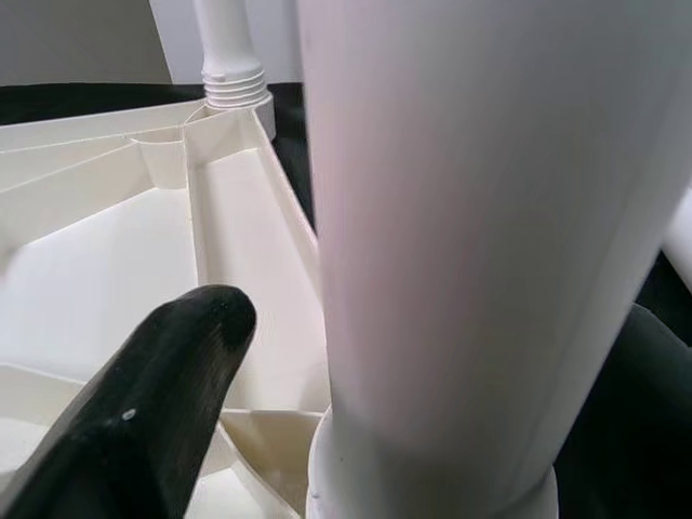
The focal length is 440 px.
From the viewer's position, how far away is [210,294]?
86mm

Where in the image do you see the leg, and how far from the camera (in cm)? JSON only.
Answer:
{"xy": [464, 239], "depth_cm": 4.6}

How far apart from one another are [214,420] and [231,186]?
279 mm

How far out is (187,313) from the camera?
0.254ft

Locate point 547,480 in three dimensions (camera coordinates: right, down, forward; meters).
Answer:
(0.033, 0.037, 0.070)

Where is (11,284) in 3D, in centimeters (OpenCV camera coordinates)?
(-18.4, 1.7, 23.8)

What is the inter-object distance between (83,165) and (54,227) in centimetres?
4.8

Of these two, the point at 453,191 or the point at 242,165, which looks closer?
the point at 453,191

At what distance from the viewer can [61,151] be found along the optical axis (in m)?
0.32

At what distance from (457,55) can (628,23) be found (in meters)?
0.01

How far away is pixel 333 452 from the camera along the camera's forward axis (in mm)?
77

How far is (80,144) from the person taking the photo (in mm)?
320

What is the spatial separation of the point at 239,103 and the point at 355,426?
36.0 cm

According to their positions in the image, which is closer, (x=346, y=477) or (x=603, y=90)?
(x=603, y=90)

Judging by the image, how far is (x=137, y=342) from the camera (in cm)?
6.9

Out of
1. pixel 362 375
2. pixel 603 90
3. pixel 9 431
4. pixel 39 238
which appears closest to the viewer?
pixel 603 90

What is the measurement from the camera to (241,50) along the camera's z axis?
1.227 feet

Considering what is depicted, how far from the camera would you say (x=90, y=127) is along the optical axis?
1.122 ft
